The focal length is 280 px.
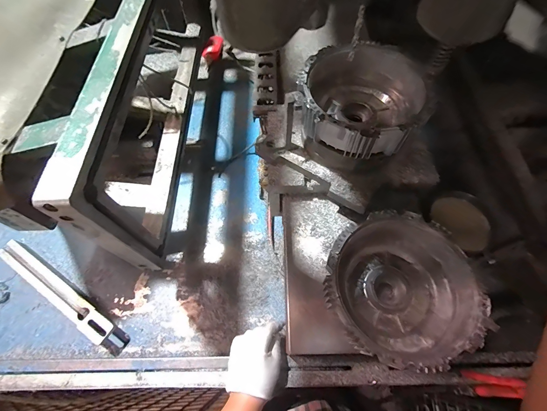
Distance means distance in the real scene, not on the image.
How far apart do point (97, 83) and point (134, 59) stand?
0.089 m

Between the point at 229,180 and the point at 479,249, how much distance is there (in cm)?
57.9

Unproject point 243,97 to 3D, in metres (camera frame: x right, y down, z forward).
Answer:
(-0.093, -0.336, 0.863)

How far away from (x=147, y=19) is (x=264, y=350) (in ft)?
1.956

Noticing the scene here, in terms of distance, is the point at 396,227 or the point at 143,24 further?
the point at 143,24

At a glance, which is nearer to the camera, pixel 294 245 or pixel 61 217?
pixel 61 217

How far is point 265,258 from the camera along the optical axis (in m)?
0.627

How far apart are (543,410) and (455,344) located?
9.7 centimetres

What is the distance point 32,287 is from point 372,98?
787 mm

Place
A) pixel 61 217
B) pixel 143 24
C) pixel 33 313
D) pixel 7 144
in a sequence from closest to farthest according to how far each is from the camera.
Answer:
pixel 61 217 < pixel 7 144 < pixel 143 24 < pixel 33 313

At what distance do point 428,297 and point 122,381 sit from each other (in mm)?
528

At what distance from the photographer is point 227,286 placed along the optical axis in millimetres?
590

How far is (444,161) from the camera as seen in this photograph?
80.6 centimetres

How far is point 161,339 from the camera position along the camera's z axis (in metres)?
0.553

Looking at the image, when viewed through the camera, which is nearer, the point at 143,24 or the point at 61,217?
the point at 61,217

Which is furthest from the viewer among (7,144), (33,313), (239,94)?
(239,94)

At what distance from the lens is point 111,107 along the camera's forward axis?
36.9 cm

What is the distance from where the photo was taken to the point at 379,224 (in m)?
0.407

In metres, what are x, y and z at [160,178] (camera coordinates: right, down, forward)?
(-0.233, -0.055, 0.567)

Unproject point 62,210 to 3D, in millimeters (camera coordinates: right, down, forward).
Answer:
(-233, 6, 306)

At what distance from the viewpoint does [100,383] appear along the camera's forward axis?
483 mm

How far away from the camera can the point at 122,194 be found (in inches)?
21.37

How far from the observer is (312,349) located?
1.321 ft
